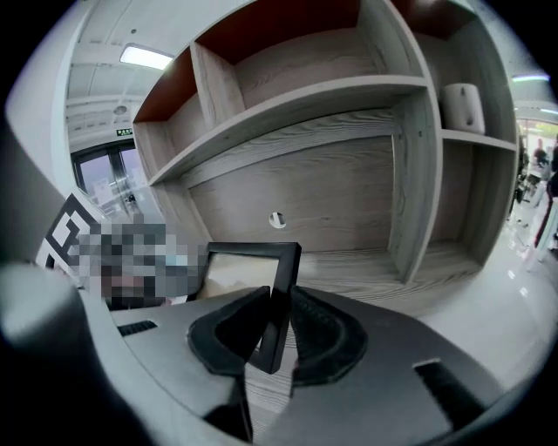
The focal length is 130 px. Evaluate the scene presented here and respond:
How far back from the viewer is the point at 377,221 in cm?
28.2

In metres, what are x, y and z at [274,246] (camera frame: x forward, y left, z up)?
(0.125, 0.006, -0.025)

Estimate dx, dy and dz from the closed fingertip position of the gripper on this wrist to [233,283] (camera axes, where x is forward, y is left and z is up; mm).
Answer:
(22, 44, -14)

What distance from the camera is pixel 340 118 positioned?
198 millimetres

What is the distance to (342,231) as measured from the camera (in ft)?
1.061

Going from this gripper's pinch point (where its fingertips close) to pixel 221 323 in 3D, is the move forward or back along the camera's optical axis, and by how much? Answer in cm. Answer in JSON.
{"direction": "back", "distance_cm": 5.1}

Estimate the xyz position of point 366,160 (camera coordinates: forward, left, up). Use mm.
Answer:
(233, -181, 128)

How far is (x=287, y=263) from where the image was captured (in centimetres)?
11.4

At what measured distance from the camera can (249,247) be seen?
0.446 ft

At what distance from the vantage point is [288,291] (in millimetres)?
105

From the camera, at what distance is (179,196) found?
14.92 inches

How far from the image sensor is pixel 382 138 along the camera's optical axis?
0.199 meters

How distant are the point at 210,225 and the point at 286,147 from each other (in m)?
0.390

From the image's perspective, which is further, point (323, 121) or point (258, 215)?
point (258, 215)

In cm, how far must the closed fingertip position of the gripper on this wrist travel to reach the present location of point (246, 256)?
4.4

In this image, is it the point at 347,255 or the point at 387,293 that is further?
the point at 347,255

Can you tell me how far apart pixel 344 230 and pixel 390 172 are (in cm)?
17.4

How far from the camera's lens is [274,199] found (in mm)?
342

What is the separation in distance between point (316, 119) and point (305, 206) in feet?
0.636

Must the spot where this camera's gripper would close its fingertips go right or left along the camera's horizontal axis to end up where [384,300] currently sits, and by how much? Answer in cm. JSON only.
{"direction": "right", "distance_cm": 21.2}

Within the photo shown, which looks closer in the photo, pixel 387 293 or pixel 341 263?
pixel 387 293

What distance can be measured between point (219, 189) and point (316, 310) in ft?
1.322

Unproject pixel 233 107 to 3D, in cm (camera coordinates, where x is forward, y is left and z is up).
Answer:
(20.2, 9.3, 22.4)

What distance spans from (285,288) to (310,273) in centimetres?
23.0

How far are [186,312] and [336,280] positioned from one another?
29.3 centimetres

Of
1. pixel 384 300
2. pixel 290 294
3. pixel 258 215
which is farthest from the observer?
pixel 258 215

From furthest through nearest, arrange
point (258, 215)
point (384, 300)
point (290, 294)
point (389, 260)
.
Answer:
point (258, 215), point (389, 260), point (384, 300), point (290, 294)
